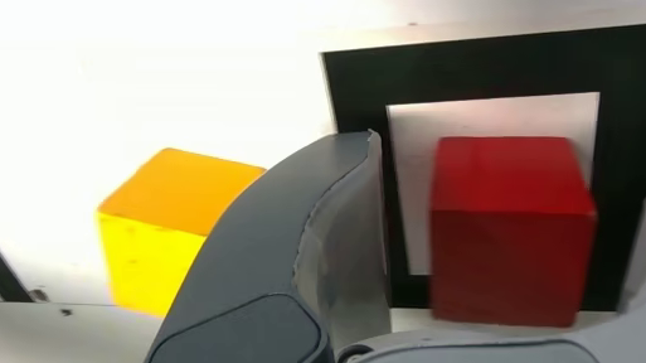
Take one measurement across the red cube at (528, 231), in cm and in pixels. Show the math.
Physical size ≈ 4.0 cm
Edge pixels: (429, 231), (594, 232)
Size in the image = √((594 − 429)² + (232 − 231)²) = 165 px
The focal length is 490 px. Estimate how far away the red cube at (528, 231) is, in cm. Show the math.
Distance from the camera = focal length × physical size / size in the image = 490 × 4.0 / 165 = 11.9 cm
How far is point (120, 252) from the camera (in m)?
0.152
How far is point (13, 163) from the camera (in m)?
0.191
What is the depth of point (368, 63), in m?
0.146
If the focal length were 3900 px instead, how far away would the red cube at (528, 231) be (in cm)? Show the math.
Distance from the camera = focal length × physical size / size in the image = 3900 × 4.0 / 165 = 94.5 cm
